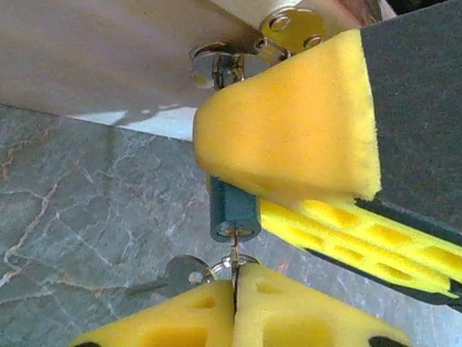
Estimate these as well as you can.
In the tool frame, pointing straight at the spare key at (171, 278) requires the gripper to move down.
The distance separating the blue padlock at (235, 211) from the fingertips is 17 mm.
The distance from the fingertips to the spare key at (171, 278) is 59 mm.
